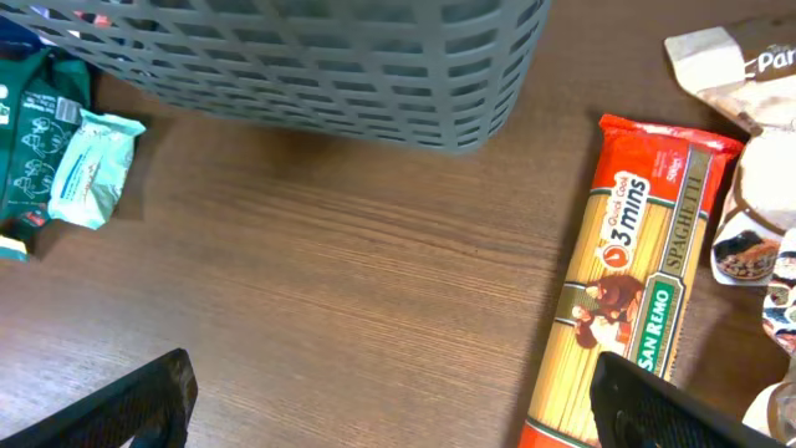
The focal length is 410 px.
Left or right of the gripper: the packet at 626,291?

right

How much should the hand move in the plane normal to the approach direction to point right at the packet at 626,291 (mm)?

164 mm to the right, 92 mm down

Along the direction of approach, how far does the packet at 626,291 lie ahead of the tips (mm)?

169 mm

